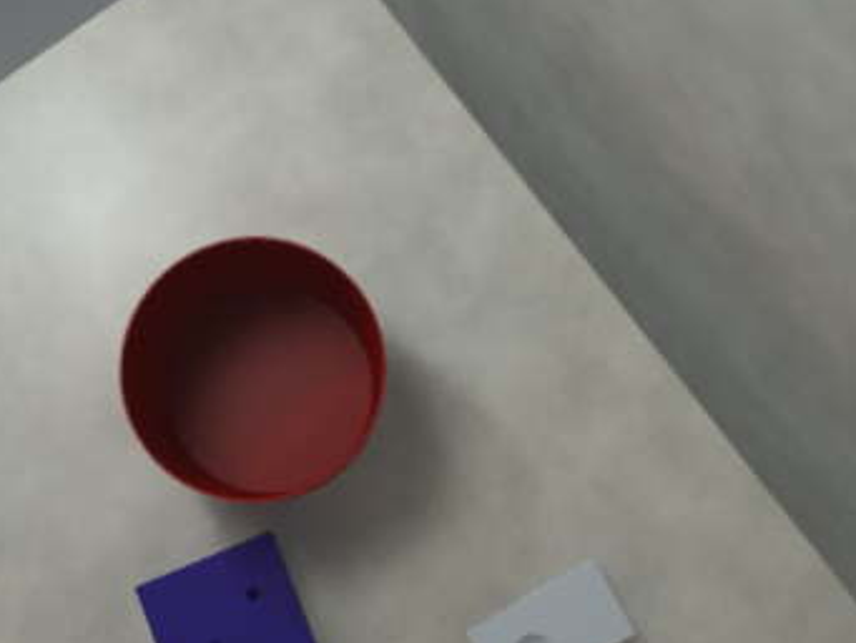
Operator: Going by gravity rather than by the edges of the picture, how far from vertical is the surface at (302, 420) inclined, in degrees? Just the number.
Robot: 90
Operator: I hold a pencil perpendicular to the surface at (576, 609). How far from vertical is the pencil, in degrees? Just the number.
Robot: 0
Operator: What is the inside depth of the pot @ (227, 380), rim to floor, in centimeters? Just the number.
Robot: 15.9
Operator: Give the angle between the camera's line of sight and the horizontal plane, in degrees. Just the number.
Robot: 81
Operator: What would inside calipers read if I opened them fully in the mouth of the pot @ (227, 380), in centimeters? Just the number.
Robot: 18.2
